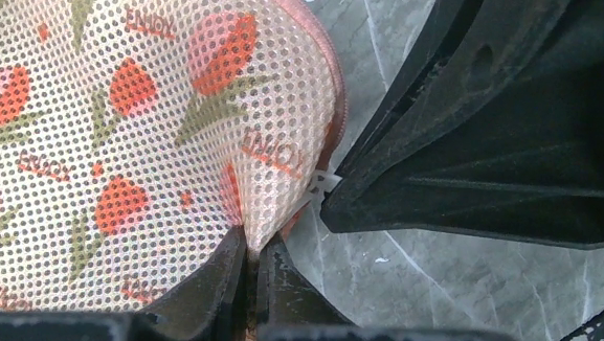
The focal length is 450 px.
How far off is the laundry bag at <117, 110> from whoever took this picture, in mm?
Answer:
161
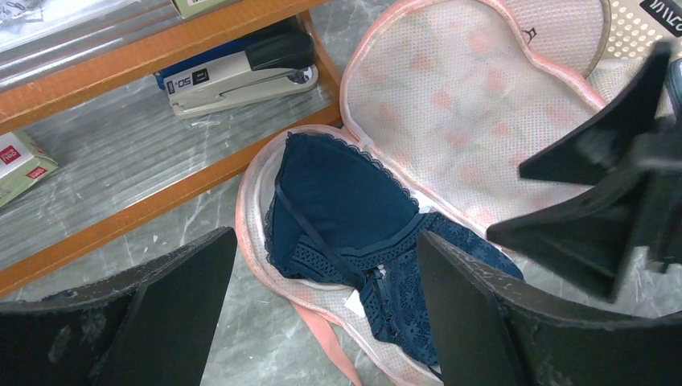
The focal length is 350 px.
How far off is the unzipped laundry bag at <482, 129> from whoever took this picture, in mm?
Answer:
368
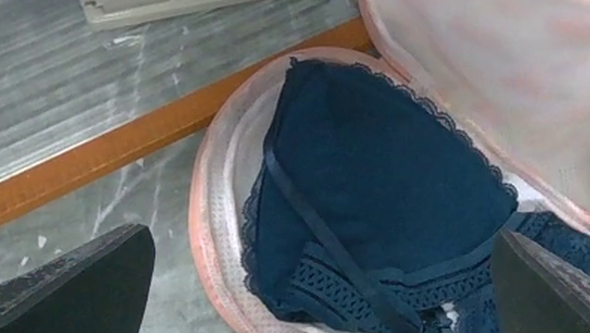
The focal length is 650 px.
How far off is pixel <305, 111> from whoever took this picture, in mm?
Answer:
333
